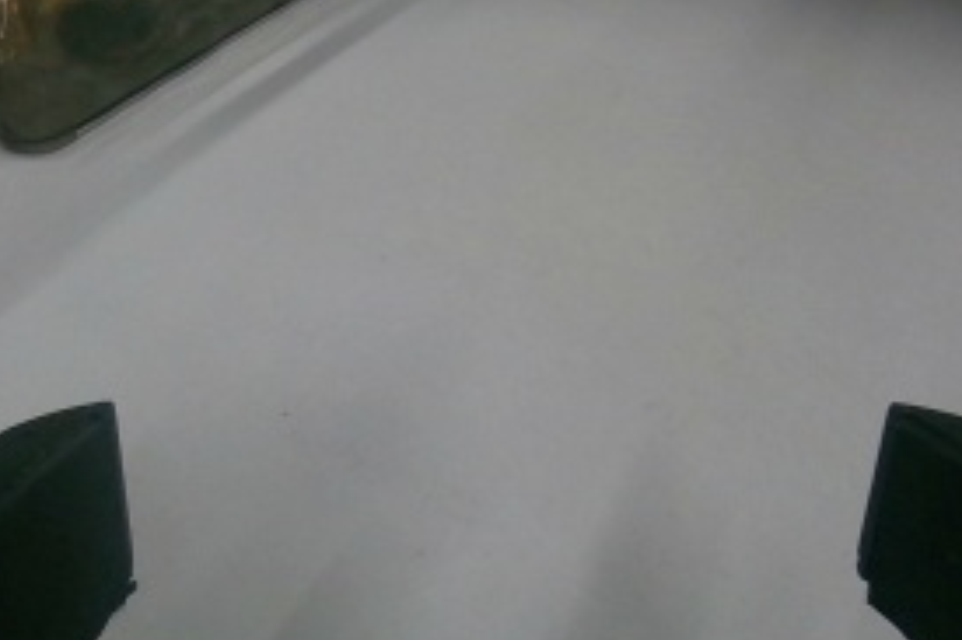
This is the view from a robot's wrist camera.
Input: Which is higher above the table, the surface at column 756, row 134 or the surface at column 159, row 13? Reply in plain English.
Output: The surface at column 159, row 13 is higher.
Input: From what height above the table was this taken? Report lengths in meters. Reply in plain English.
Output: It's 0.126 metres up.
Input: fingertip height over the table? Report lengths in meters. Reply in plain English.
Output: The tips are 0.035 metres up.
